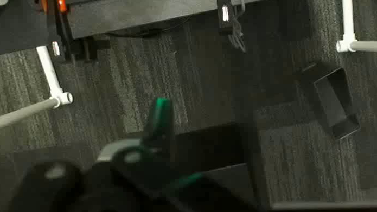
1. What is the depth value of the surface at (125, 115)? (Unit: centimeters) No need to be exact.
140 cm
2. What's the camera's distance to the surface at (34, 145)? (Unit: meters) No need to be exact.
1.44 m
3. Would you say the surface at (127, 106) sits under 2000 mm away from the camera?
yes
